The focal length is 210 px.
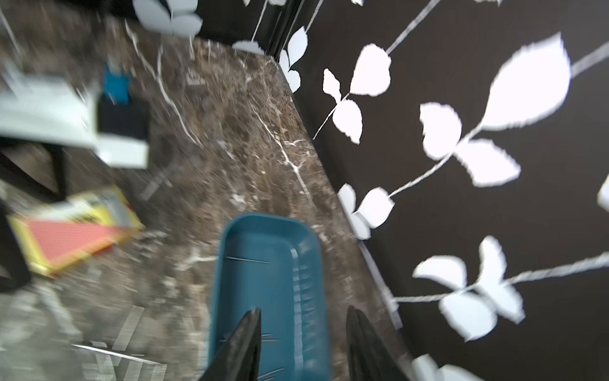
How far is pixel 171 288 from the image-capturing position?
0.30m

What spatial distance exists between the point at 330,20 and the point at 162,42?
38.0 centimetres

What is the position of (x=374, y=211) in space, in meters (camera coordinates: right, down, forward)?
(0.169, 0.034, 0.496)

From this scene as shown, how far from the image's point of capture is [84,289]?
0.25 m

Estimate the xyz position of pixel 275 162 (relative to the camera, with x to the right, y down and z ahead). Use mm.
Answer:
(-58, -68, 479)

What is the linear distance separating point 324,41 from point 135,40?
0.41 metres

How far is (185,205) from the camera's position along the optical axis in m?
0.35

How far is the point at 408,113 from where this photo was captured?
1.324ft

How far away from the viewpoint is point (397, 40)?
397 mm

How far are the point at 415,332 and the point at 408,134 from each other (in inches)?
15.55

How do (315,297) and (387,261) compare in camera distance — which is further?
(387,261)

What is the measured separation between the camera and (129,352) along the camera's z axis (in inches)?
9.88

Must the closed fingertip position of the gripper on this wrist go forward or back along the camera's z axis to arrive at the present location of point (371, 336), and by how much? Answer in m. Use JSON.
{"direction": "back", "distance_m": 0.021}

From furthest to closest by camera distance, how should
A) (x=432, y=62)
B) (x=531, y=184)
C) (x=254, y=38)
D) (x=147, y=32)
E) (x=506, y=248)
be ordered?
1. (x=254, y=38)
2. (x=147, y=32)
3. (x=432, y=62)
4. (x=506, y=248)
5. (x=531, y=184)

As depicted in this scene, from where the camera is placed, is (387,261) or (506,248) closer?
(506,248)

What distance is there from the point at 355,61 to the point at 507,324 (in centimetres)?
52.9

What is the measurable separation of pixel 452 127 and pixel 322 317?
0.36 metres

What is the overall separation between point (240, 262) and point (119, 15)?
1.780 ft

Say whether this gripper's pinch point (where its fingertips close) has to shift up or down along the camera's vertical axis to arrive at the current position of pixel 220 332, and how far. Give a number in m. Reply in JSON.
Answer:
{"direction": "down", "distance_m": 0.129}

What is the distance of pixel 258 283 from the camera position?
354 mm

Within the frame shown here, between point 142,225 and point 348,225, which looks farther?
point 348,225

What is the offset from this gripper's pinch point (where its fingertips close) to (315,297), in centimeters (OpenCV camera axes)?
(2.1, 10.5, 25.4)

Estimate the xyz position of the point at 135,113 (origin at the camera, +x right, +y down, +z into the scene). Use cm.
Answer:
(-13.8, -6.3, 17.7)

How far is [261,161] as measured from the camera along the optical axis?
461 millimetres

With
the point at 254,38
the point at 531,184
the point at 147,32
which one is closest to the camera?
the point at 531,184

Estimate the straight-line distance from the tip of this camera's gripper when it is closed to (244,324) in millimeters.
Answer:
27

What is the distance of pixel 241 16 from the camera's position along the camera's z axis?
1.835ft
